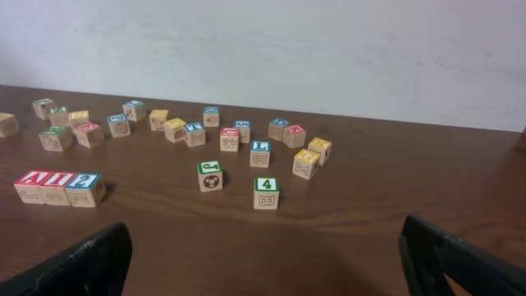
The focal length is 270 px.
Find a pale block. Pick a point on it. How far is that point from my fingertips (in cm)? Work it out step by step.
Where the fingertips would meet: pixel (259, 244), depth ≈ 9.5 cm
Pale block: pixel (85, 188), depth ≈ 31.0 cm
Ahead = object depth - fingertip depth = 31.0 - 9.5 = 21.5 cm
Right of the fingertips ≈ -20.5 cm
Down from the fingertips ≈ 1.4 cm
Straight-line distance = sqrt(ahead^2 + right^2 + down^2) = sqrt(21.5^2 + (-20.5)^2 + 1.4^2) = 29.7 cm
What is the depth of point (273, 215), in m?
0.334
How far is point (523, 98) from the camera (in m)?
0.563
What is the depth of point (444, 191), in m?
0.397
